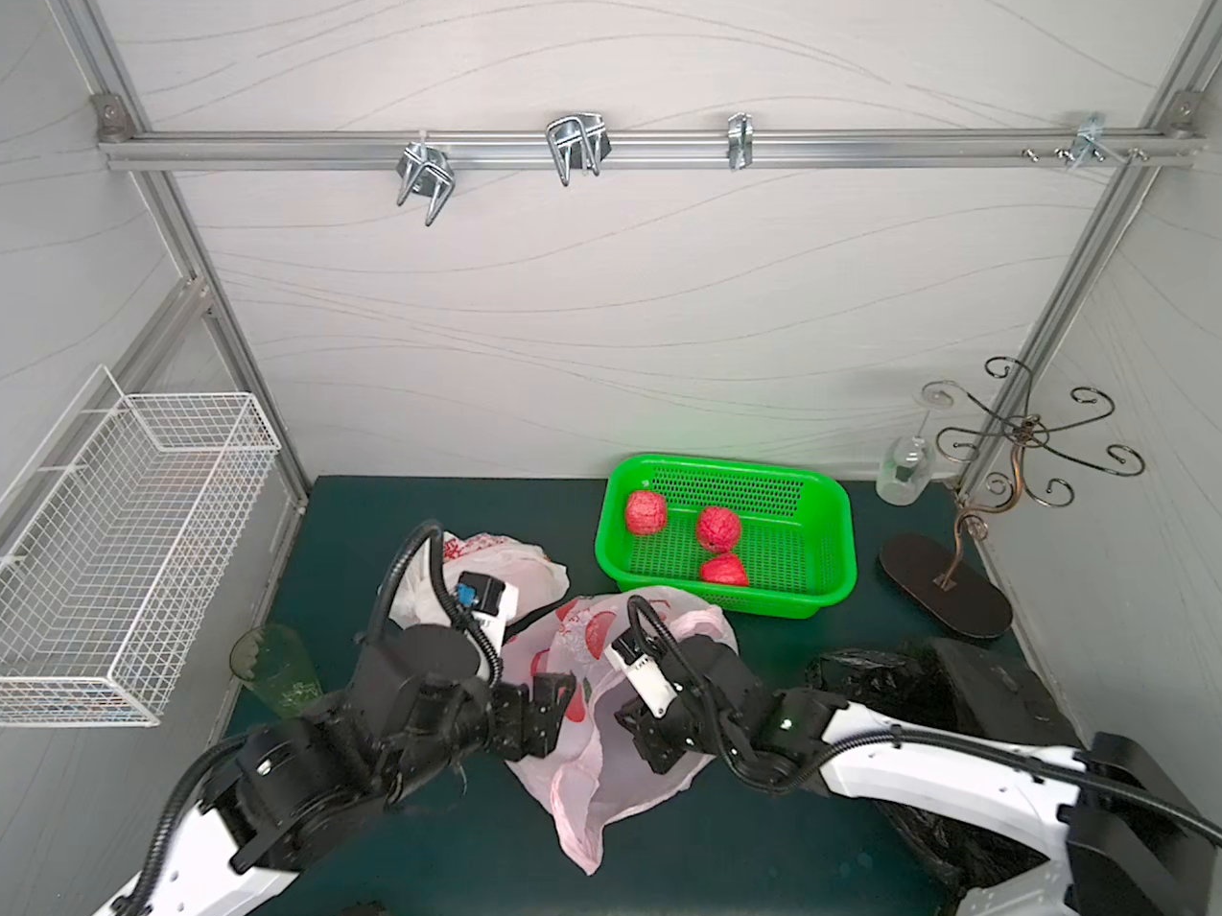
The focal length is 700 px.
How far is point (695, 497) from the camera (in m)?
1.18
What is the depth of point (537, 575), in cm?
102.3
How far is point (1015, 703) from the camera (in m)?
0.85
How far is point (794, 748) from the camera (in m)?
0.58
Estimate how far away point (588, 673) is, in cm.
84.0
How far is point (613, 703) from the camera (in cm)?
82.6
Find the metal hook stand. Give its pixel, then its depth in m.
(1029, 436), 0.858 m
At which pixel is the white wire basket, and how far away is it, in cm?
(149, 499), 77.9 cm
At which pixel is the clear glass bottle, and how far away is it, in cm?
(905, 472), 97.8 cm
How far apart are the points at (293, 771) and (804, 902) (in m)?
0.62
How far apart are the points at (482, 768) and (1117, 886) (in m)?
0.43
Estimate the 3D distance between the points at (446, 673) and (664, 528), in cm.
74.1
